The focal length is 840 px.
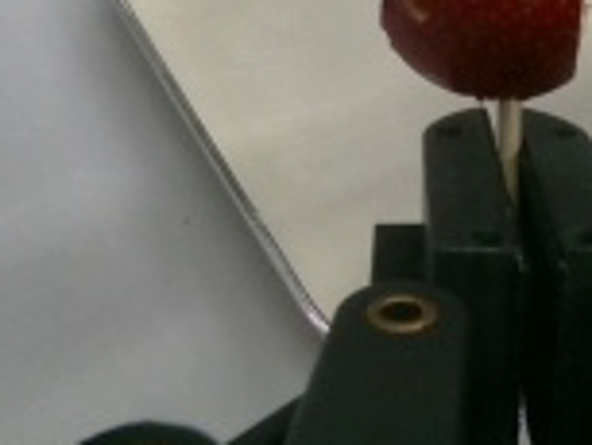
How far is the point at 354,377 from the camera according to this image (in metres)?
0.065

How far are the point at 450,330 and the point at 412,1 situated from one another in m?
0.034

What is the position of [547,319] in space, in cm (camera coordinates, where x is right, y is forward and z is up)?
(2.4, 7.8, -0.9)

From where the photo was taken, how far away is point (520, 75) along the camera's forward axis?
0.084 m

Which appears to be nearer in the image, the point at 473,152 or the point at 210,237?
the point at 473,152

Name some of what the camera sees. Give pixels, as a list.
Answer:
- skewer [508,133]

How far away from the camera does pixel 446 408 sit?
61 mm

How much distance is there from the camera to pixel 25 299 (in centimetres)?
16.9

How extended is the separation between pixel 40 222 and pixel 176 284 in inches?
1.18

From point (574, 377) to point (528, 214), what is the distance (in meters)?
0.019

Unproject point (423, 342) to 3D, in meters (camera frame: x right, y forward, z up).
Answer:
(0.010, 0.068, -0.010)

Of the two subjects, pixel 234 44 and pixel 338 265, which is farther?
pixel 234 44

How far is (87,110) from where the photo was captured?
0.194 m

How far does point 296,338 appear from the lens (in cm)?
17.4

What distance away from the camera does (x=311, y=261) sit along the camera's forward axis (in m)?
0.182

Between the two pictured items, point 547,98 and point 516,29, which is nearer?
point 516,29

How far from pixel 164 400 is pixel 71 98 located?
0.073 metres

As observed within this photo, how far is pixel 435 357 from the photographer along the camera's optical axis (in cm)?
6.7
